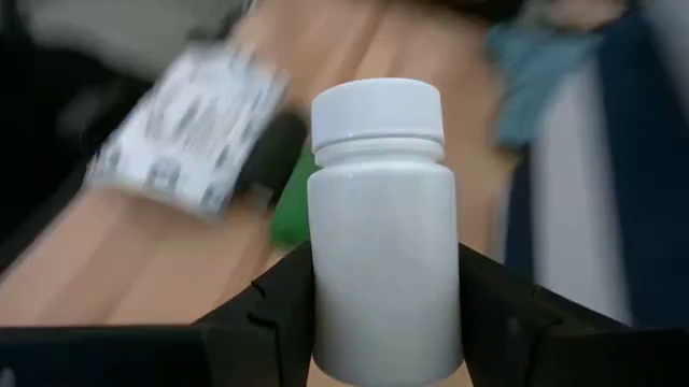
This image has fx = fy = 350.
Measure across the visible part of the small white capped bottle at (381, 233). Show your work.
Actual span: about 3.7 cm
Opposite edges: (310, 236), (456, 230)
Span in the image = sqrt((456 - 310)^2 + (236 - 230)^2) = 146 px
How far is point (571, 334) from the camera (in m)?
0.053
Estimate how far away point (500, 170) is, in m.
0.404
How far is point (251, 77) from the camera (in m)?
0.377
